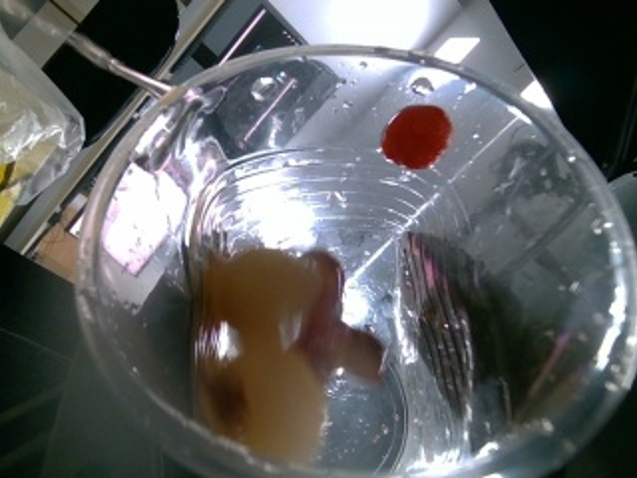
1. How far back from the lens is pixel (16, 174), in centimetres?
approx. 24.2 centimetres
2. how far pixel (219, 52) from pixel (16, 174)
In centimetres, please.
approx. 191.8 centimetres
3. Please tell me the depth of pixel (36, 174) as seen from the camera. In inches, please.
approx. 9.7 inches
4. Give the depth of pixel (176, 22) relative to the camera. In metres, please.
approx. 0.896 metres
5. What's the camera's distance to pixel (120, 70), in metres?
approx. 0.878 metres
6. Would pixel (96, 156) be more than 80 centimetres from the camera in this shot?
yes
